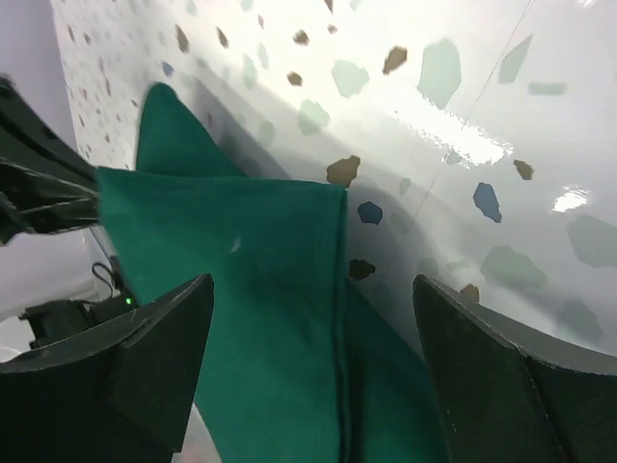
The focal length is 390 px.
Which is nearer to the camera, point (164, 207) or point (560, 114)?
point (560, 114)

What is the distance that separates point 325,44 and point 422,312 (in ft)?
0.419

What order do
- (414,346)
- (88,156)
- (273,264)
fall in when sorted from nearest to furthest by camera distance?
(273,264), (414,346), (88,156)

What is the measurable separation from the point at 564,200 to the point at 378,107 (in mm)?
82

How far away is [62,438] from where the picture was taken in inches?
2.51

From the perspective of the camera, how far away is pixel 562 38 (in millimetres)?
112

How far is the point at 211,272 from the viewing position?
0.177 m

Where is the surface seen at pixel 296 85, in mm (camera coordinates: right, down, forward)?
(-6, -77, 203)

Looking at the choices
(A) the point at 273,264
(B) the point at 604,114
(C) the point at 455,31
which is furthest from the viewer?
(A) the point at 273,264

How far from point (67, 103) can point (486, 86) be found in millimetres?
680

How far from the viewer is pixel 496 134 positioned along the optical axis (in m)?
0.134

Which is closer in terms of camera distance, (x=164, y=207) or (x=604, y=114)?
(x=604, y=114)

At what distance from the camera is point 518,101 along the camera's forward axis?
12.6 cm

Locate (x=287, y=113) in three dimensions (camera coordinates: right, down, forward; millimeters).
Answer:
(-12, -65, 215)

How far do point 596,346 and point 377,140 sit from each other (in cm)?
11.5

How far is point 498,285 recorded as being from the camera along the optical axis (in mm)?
151

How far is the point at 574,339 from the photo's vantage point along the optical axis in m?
0.135

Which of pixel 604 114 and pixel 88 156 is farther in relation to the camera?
pixel 88 156

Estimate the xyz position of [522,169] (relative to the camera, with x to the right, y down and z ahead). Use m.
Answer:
(0.074, -0.021, 0.131)

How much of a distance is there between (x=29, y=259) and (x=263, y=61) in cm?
78.4

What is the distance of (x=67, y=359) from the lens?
69mm

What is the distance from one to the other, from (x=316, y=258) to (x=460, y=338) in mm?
80

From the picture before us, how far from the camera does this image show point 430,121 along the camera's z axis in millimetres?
152
